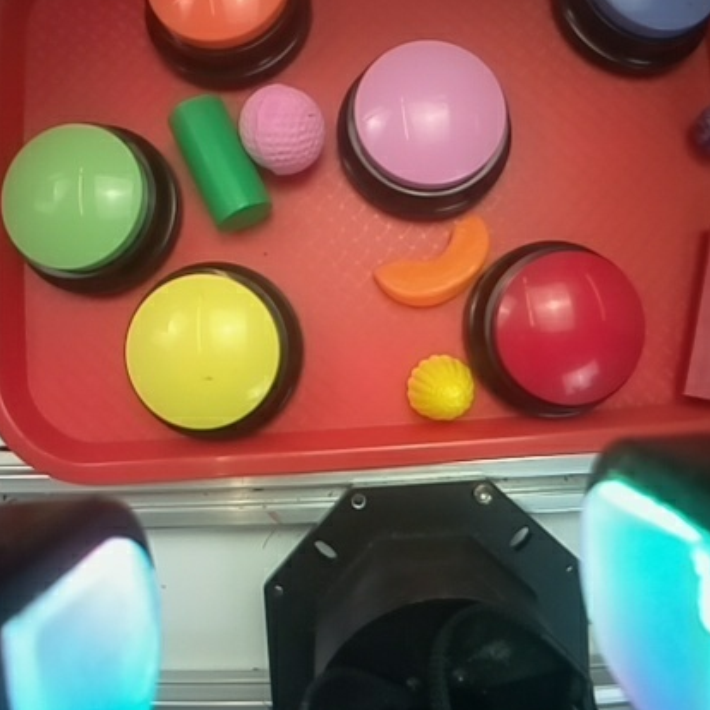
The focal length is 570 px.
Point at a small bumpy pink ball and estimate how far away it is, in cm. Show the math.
Position in the image: (282, 129)
Edges: (243, 110), (321, 149)
Size in the image = sqrt((321 - 243)**2 + (149 - 110)**2) = 87 px
Actual size ~ 4.0 cm
Distance = focal length * actual size / size in the image = 570 * 4.0 / 87 = 26.2 cm
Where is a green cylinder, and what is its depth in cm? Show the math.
Position in the image: (220, 162)
Edges: (189, 100), (249, 225)
Size in the image = sqrt((249 - 189)**2 + (225 - 100)**2) = 139 px
Actual size ~ 6.5 cm
Distance = focal length * actual size / size in the image = 570 * 6.5 / 139 = 26.7 cm
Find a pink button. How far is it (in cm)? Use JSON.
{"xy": [429, 119], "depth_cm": 26.0}
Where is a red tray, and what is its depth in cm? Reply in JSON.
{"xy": [24, 407], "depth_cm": 27.7}
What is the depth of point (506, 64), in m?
0.30
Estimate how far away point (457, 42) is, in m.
0.30
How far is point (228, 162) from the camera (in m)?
0.26
